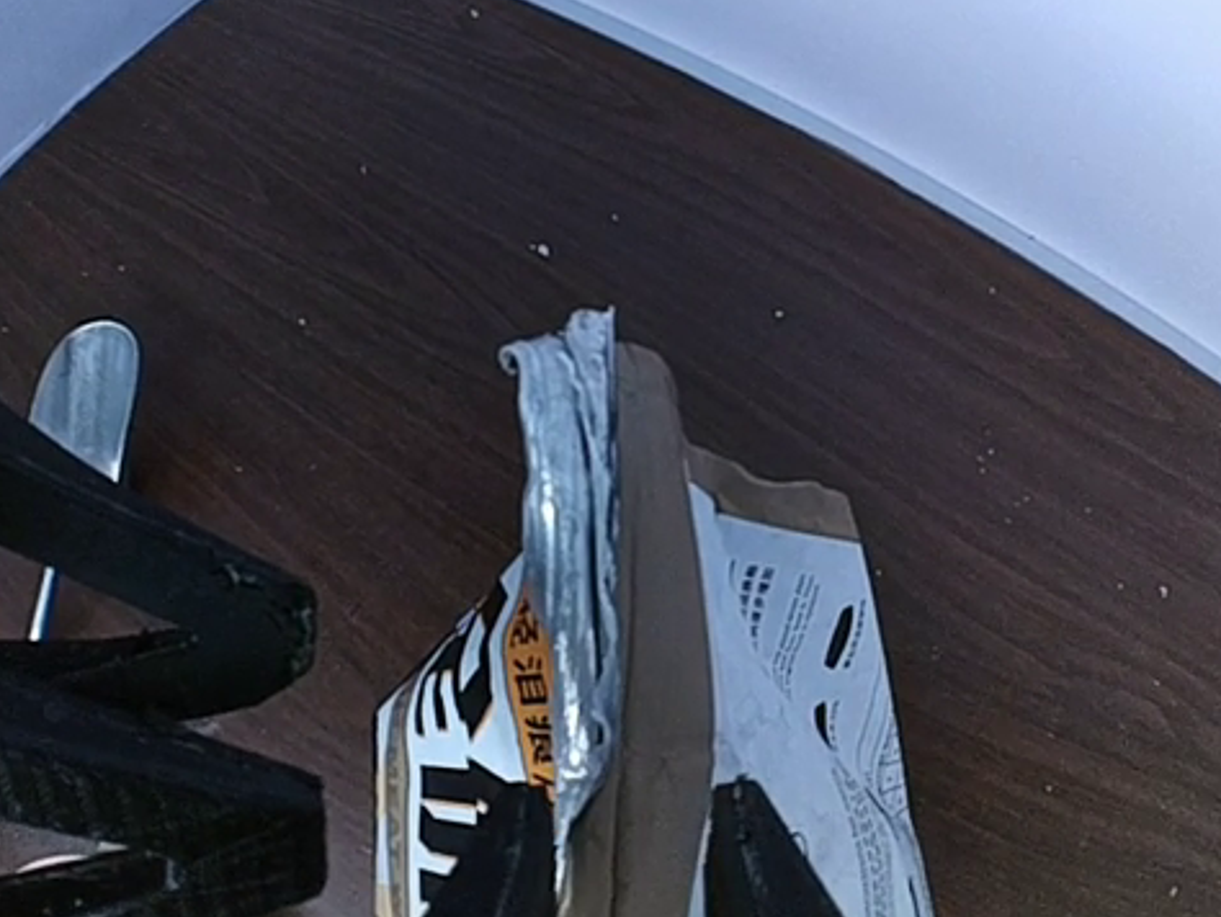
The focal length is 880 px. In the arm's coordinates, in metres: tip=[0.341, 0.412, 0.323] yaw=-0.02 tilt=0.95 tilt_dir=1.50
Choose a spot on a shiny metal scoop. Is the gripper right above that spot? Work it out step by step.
Shiny metal scoop: pixel (94, 369)
Where the gripper would land: (623, 818)
Gap right in the picture ≈ -0.245 m
Gap up in the picture ≈ 0.187 m
Picture right, in the arm's axes = (cos(yaw), sin(yaw)) = (cos(-0.02), sin(-0.02)) = (1.000, -0.020)
Picture up, in the arm's axes = (-sin(yaw), cos(yaw)) = (0.020, 1.000)
Move = gap right × picture right + gap up × picture up = -0.245 × (1.000, -0.020) + 0.187 × (0.020, 1.000) = (-0.241, 0.192) m
New position = tip + move = (0.341, 0.412) + (-0.241, 0.192) = (0.100, 0.604) m
Length of the move = √((-0.241)² + 0.192²) = 0.308 m
Lined up (within 0.02 m)? 0.308 ≥ 0.02, so no
